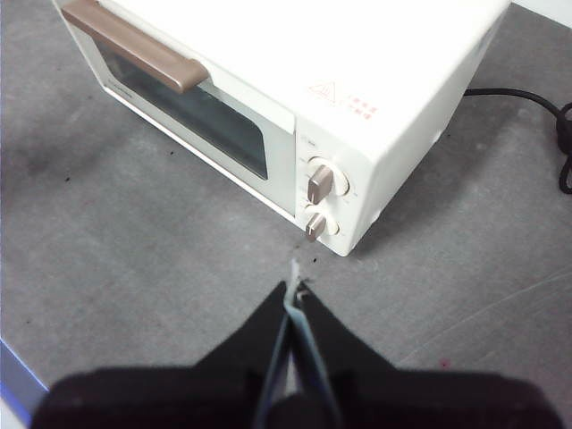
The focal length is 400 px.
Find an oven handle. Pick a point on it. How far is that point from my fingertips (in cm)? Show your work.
Where the fingertips would meet: at (292, 290), depth ≈ 13.4 cm
Oven handle: at (181, 73), depth ≈ 29.0 cm
Ahead = object depth − fingertip depth = 29.0 − 13.4 = 15.6 cm
Right of the fingertips ≈ -8.0 cm
Down from the fingertips ≈ -12.6 cm
Straight-line distance = √(ahead² + right² + down²) = √(15.6² + (-8.0)² + (-12.6)²) = 21.6 cm
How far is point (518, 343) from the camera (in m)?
0.39
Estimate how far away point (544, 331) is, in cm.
39.8
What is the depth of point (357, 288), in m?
0.42
